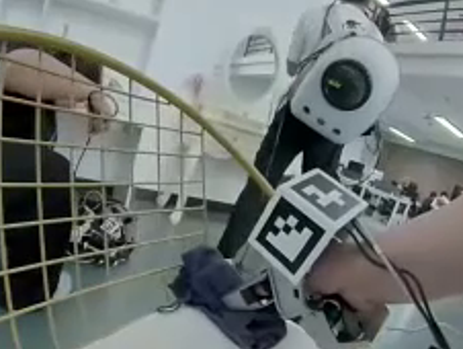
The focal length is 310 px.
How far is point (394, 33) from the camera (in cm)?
461.9
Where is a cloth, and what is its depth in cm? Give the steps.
Position in the image: (209, 276)
Edge pixels: (182, 262), (277, 344)
Size in pixels = sqrt((277 - 182)^2 + (344 - 262)^2) = 125 px
Real size ≈ 16.3 cm
Depth = focal length * real size / size in pixels = 310 * 16.3 / 125 = 40.4 cm
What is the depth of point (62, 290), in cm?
103.5
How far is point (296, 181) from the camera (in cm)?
27.2
